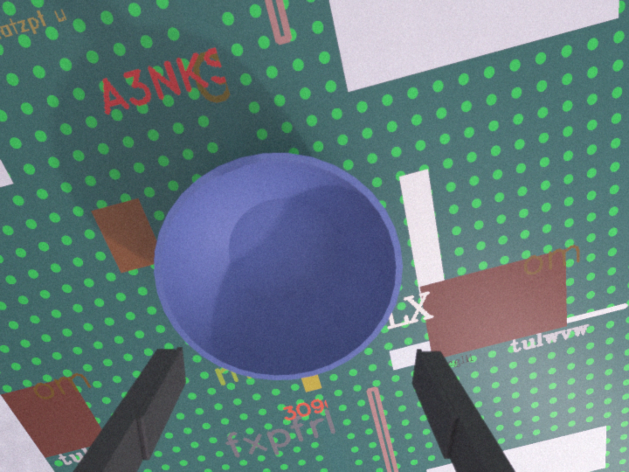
how far is point <305, 4> from the bowl located at <278, 266> in real life
Roughly is fine.

0.13 metres

how far is point <202, 87> from point <238, 45> in real life
Roughly is fine.

0.03 metres

how far is point <169, 57> from point <245, 190> in real life
Roughly is fine.

0.07 metres

how far is point <51, 43> from point <3, 94> in real life
Roughly is fine.

0.03 metres

Could you estimate how far the bowl located at <278, 266> is from the camera? Roughly is fine.

0.19 metres

Need depth of point <305, 4> from the camera. Roughly is fine.

0.15 metres

Give me the depth of point <245, 190>. Roughly is fine.

0.17 metres

Guess how far point <238, 45> is from the lens. Roughly is fine.

0.16 metres

